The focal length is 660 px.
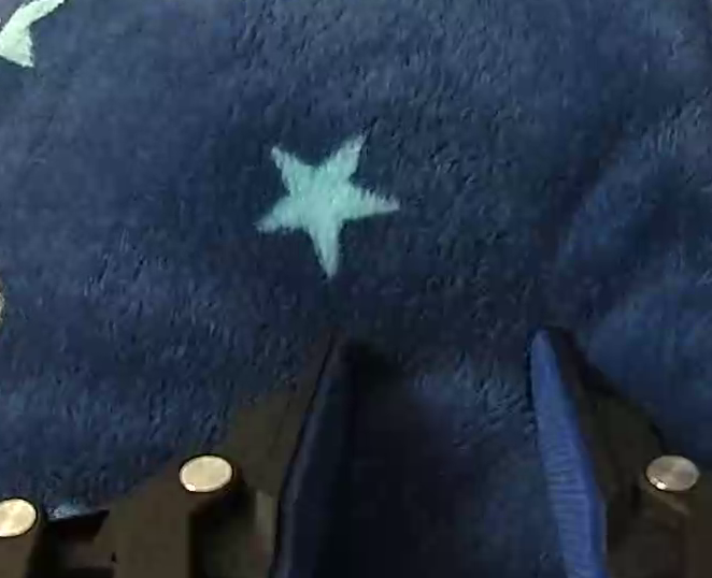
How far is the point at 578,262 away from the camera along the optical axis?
11.0cm

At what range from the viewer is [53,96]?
158 mm

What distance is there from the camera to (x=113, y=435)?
0.384 feet

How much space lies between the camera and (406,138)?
12.4 cm

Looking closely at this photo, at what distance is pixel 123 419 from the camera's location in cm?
11.8

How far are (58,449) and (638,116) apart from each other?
5.07 inches

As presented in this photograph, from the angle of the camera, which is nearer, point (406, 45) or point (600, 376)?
point (600, 376)

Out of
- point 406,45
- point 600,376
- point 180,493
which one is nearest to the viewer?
point 180,493

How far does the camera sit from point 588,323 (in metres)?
0.107

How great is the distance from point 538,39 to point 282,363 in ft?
0.269

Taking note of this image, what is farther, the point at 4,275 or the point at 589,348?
the point at 4,275

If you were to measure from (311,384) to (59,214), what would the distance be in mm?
77

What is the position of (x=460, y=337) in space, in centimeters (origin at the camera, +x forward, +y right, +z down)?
(11.3, 1.8, 0.9)

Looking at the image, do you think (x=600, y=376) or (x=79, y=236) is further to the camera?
(x=79, y=236)

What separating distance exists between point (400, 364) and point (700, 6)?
0.098 m

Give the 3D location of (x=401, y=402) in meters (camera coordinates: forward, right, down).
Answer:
(0.111, 0.007, 0.019)

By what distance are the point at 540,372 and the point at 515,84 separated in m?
0.057

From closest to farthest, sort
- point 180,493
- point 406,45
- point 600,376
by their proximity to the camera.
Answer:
point 180,493 < point 600,376 < point 406,45

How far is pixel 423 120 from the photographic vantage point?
124 mm

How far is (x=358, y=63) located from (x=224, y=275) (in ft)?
0.171

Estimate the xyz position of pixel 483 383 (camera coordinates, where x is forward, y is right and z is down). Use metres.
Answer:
(0.109, 0.021, 0.016)

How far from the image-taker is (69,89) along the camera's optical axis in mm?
157

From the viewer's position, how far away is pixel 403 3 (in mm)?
137
